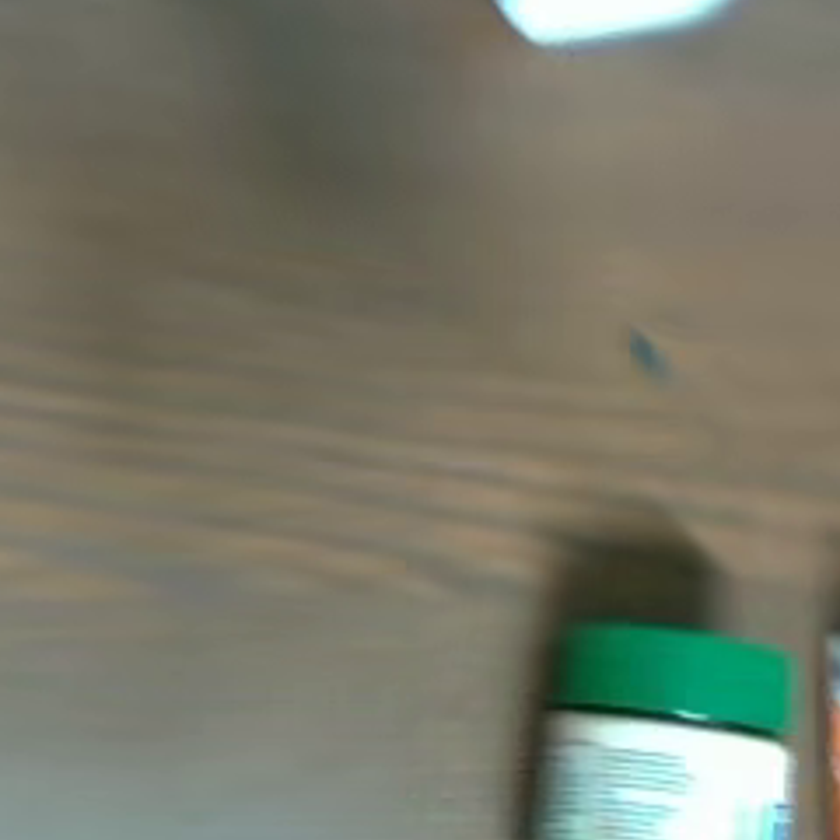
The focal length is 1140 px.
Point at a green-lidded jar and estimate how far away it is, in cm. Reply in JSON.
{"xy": [666, 810], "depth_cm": 29.1}
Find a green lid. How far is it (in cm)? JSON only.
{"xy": [659, 670], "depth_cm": 30.4}
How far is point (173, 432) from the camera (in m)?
0.343
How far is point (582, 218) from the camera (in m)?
0.394
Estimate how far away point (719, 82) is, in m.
0.421
